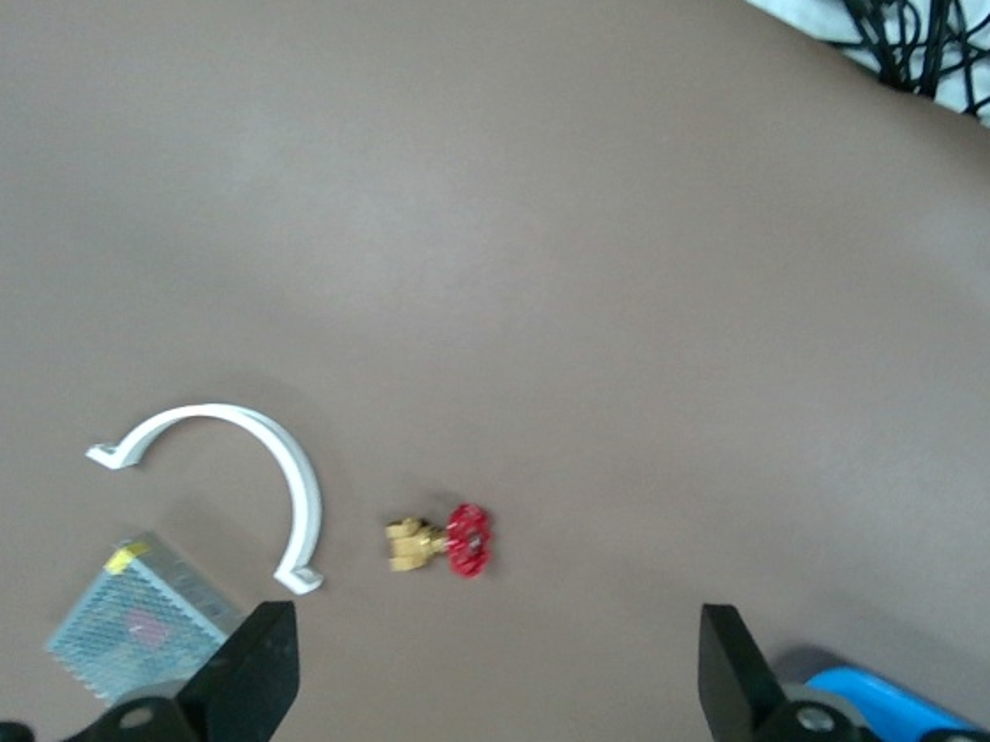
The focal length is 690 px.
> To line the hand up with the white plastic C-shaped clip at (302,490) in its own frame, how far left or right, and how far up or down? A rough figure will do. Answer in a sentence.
You'd move 17 cm to the left and 5 cm down.
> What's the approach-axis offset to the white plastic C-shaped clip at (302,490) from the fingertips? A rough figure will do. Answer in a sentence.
It's 34 cm.
